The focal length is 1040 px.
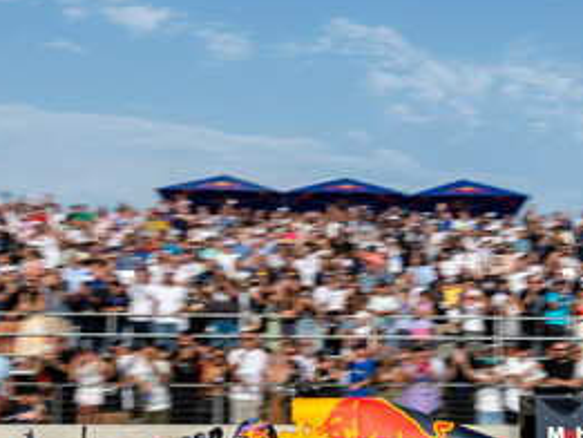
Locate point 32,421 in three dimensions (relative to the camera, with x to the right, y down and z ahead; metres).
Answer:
(-2.84, 2.22, 11.34)

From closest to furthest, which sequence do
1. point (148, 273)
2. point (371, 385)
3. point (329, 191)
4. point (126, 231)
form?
point (371, 385) → point (148, 273) → point (126, 231) → point (329, 191)

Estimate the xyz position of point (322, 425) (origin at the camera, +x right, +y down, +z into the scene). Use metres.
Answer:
(0.24, 1.59, 7.99)

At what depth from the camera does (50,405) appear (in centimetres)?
1137

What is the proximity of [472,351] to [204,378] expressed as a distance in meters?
3.01

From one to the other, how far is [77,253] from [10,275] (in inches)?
62.5

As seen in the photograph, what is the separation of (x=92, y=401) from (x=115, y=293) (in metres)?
2.23

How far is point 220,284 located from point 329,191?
7.81 metres

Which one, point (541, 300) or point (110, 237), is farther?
point (110, 237)

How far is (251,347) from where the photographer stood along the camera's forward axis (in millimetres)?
11676

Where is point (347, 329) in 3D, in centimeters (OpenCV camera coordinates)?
(67, 132, 1237)

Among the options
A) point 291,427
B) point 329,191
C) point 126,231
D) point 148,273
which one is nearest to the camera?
point 291,427

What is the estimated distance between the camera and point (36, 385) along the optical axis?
11.4m

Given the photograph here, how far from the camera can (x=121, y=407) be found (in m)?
11.4

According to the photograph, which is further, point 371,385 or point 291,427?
point 371,385

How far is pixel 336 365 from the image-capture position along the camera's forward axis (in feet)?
37.8

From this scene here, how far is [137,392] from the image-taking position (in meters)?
11.4

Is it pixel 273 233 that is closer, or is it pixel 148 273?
pixel 148 273

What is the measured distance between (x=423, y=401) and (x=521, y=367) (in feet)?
3.93

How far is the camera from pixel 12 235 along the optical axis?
48.7 ft

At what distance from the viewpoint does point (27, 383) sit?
1141 cm

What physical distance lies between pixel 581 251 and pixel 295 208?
6.93 meters

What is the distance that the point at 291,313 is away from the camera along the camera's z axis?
12.4 meters
